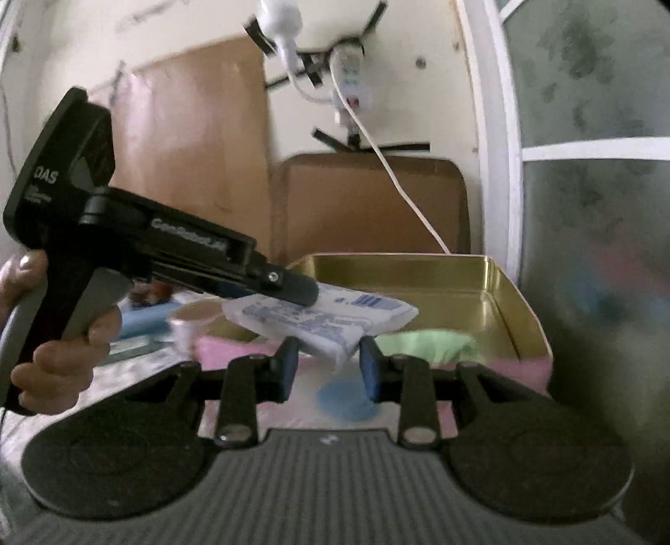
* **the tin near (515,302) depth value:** 283 mm
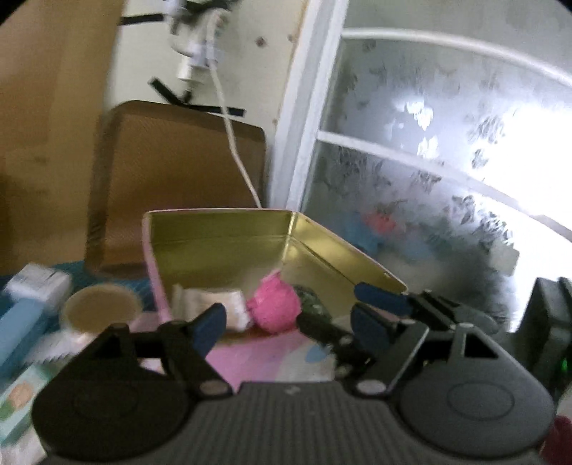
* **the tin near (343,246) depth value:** 433 mm
